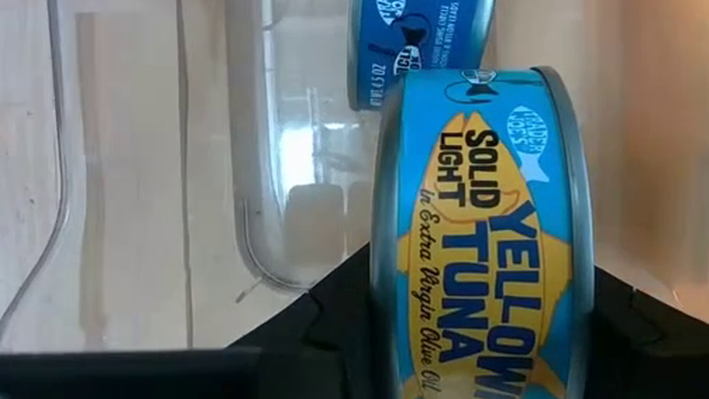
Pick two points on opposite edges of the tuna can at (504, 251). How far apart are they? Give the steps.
Real size ≈ 3.4 cm
Edges: (372, 251), (591, 251)
Size in the image = 591 - 372 = 219 px
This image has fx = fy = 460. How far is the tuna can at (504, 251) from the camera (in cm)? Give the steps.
Depth = focal length × real size / size in the image = 460 × 3.4 / 219 = 7.1 cm
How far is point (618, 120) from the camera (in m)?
0.20
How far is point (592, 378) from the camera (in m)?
0.07
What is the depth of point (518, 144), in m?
0.07
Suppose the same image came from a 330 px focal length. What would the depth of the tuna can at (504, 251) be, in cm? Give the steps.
Depth = focal length × real size / size in the image = 330 × 3.4 / 219 = 5.1 cm
